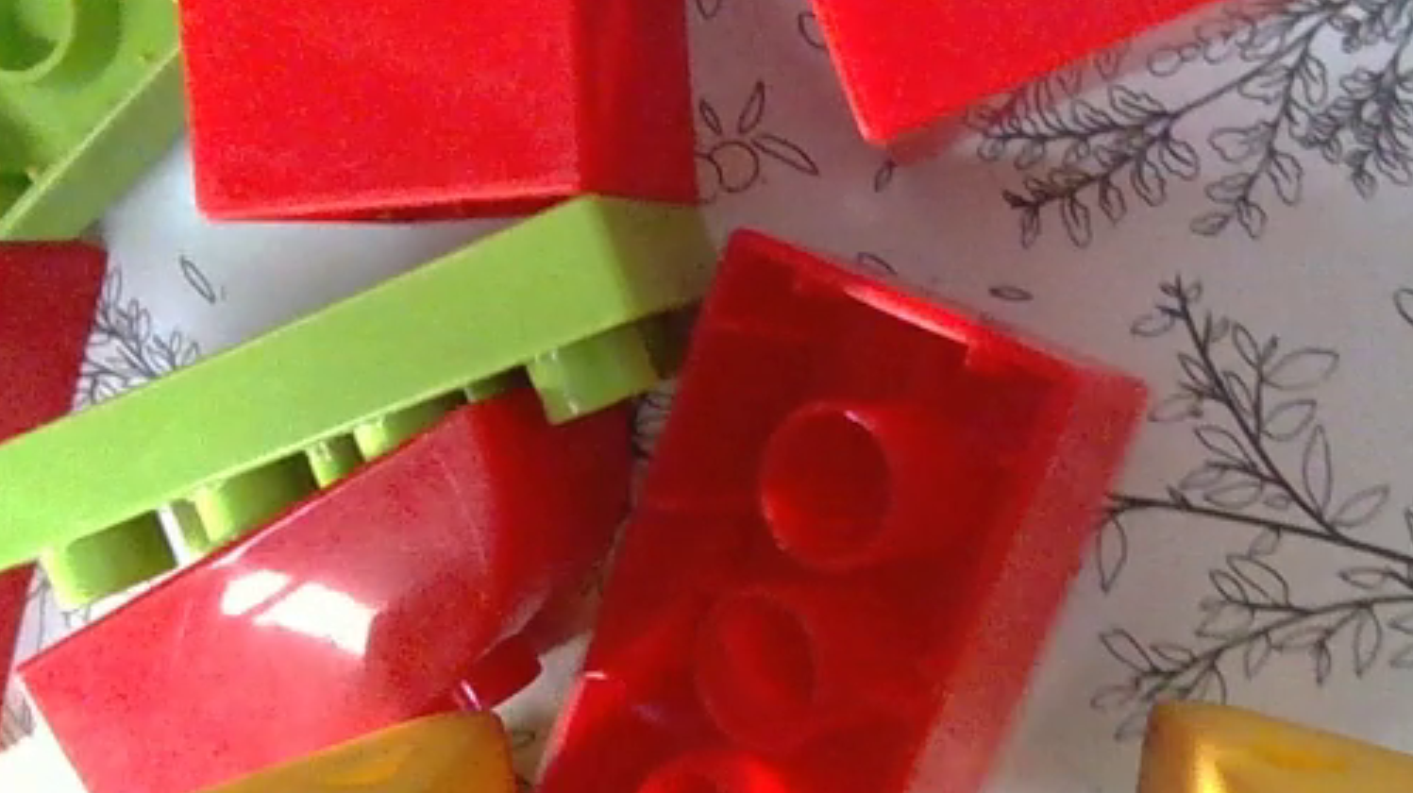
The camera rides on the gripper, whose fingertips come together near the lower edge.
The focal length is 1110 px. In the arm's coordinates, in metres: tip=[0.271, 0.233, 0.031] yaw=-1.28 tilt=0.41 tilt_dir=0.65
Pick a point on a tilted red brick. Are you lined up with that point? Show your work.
Tilted red brick: at (808, 740)
Going straight down, the gripper lands at: (829, 763)
Error right in the picture ≈ 0.000 m
Error up in the picture ≈ 0.006 m
Picture right, in the arm's axes = (cos(yaw), sin(yaw)) = (cos(-1.28), sin(-1.28)) = (0.287, -0.958)
Picture up, in the arm's axes = (-sin(yaw), cos(yaw)) = (0.958, 0.287)
Move = error right × picture right + error up × picture up = 0.000 × (0.287, -0.958) + 0.006 × (0.958, 0.287) = (0.006, 0.002) m
Target = tip + move = (0.271, 0.233) + (0.006, 0.002) = (0.277, 0.235) m
Length of the move = √(0.006² + 0.002²) = 0.006 m
Lined up (within 0.02 m)? 0.006 < 0.02, so yes
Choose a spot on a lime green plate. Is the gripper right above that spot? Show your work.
Lime green plate: at (298, 414)
Going straight down, the gripper lands at: (829, 763)
Error right in the picture ≈ -0.038 m
Error up in the picture ≈ 0.031 m
Picture right, in the arm's axes = (cos(yaw), sin(yaw)) = (cos(-1.28), sin(-1.28)) = (0.287, -0.958)
Picture up, in the arm's axes = (-sin(yaw), cos(yaw)) = (0.958, 0.287)
Move = error right × picture right + error up × picture up = -0.038 × (0.287, -0.958) + 0.031 × (0.958, 0.287) = (0.019, 0.045) m
Target = tip + move = (0.271, 0.233) + (0.019, 0.045) = (0.290, 0.278) m
Length of the move = √(0.019² + 0.045²) = 0.049 m
Lined up (within 0.02 m)? 0.049 ≥ 0.02, so no
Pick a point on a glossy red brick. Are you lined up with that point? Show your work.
Glossy red brick: at (298, 613)
Going straight down, the gripper lands at: (829, 763)
Error right in the picture ≈ -0.039 m
Error up in the picture ≈ 0.016 m
Picture right, in the arm's axes = (cos(yaw), sin(yaw)) = (cos(-1.28), sin(-1.28)) = (0.287, -0.958)
Picture up, in the arm's axes = (-sin(yaw), cos(yaw)) = (0.958, 0.287)
Move = error right × picture right + error up × picture up = -0.039 × (0.287, -0.958) + 0.016 × (0.958, 0.287) = (0.004, 0.042) m
Target = tip + move = (0.271, 0.233) + (0.004, 0.042) = (0.275, 0.275) m
Length of the move = √(0.004² + 0.042²) = 0.042 m
Lined up (within 0.02 m)? 0.042 ≥ 0.02, so no
